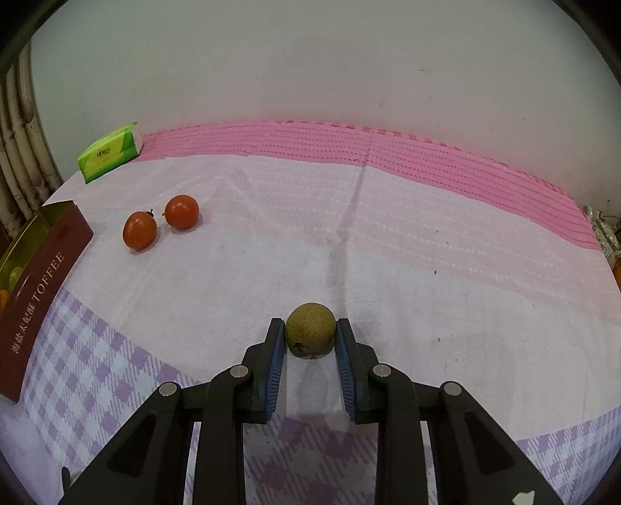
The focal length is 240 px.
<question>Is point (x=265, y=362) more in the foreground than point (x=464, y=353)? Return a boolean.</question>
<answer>True</answer>
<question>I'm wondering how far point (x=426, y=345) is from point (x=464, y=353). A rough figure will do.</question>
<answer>3 cm</answer>
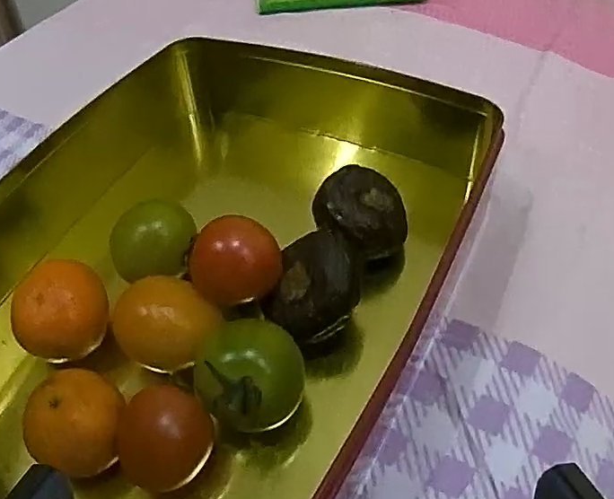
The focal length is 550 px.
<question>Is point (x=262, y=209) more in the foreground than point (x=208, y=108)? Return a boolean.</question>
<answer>True</answer>
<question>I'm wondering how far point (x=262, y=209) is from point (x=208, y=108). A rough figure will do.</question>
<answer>9 cm</answer>
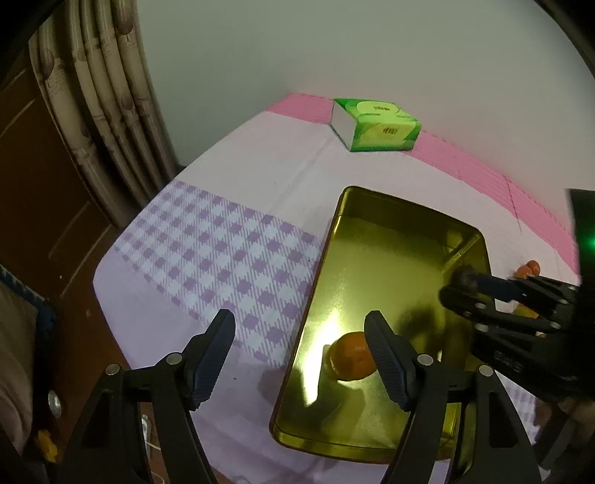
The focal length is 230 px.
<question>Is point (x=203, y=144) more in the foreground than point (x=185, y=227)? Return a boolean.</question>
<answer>False</answer>
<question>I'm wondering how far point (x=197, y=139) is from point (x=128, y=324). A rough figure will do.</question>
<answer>82 cm</answer>
